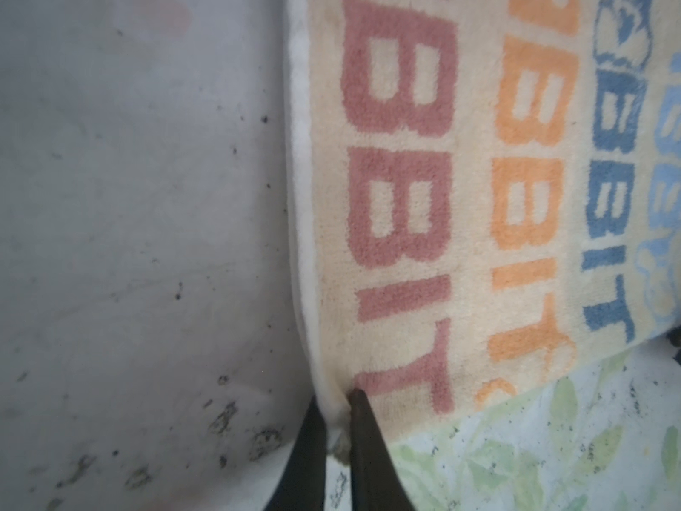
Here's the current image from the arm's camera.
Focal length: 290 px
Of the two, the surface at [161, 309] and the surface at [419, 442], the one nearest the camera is the surface at [161, 309].
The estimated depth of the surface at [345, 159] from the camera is 0.085 m.
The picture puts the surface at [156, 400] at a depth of 0.079 m.
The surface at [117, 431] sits 0.076 m from the camera.
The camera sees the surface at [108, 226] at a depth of 0.070 m.
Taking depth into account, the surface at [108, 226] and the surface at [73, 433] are 0.049 m apart.
